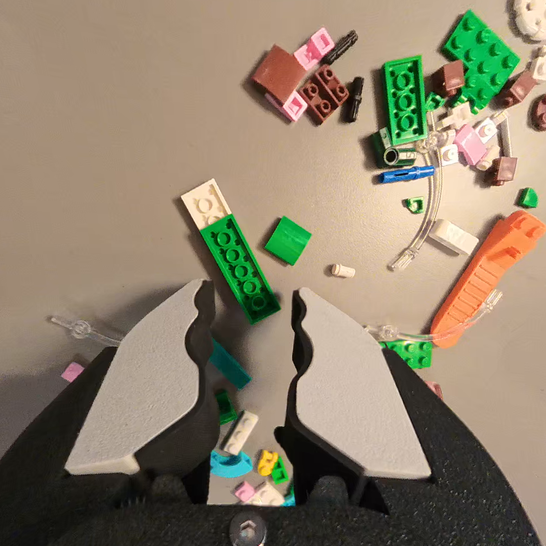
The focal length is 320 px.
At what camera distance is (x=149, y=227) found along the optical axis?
0.463ft

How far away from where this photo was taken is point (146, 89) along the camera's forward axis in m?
0.136

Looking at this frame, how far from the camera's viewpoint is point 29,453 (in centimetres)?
5.6

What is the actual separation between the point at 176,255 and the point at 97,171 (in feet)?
0.154

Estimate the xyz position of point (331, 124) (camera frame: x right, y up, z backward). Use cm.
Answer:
(2.5, 6.3, -15.0)

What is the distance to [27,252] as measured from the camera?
133mm

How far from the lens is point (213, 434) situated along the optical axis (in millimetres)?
75

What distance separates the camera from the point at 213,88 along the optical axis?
0.141 m

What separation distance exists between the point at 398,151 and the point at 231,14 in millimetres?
87

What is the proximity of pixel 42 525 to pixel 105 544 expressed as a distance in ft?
0.047

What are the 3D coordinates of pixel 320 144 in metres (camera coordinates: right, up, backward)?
(0.020, 0.056, -0.151)

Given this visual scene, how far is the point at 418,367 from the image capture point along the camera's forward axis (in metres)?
0.168

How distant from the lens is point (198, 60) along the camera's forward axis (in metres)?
0.139

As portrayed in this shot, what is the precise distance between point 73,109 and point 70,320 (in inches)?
3.48

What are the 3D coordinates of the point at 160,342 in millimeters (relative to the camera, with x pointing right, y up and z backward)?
(-34, -21, -89)

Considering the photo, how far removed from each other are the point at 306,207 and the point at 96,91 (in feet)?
0.324

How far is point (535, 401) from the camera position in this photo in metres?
0.186

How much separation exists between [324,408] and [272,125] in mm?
121
